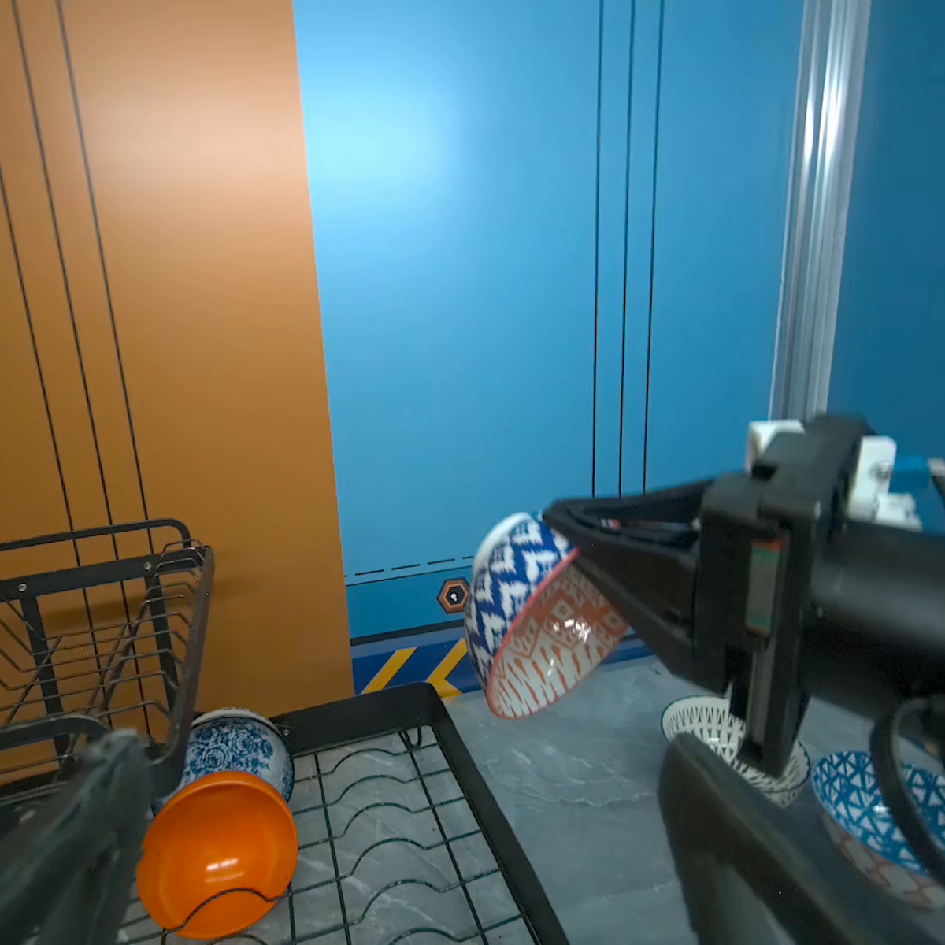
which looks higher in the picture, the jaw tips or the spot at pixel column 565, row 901 The jaw tips are higher in the picture.
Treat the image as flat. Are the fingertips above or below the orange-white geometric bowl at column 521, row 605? In the image, the fingertips are below the orange-white geometric bowl at column 521, row 605.
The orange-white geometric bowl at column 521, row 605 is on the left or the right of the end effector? Right, as far as I can tell.
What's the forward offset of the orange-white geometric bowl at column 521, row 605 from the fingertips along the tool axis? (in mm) 112 mm from the fingertips.
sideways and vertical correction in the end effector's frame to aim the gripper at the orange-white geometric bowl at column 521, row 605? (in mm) It's 50 mm right and 62 mm down in the gripper's frame.
